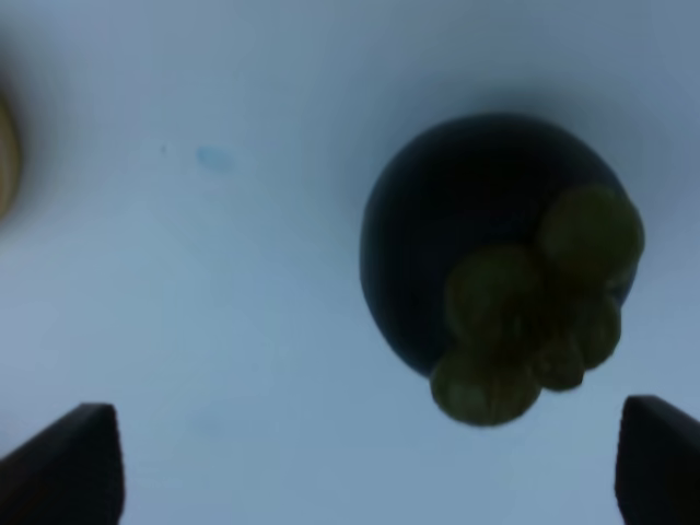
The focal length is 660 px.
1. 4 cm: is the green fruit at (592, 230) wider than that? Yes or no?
no
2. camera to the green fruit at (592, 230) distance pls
Looking through the camera, the green fruit at (592, 230) is about 14.4 cm away.
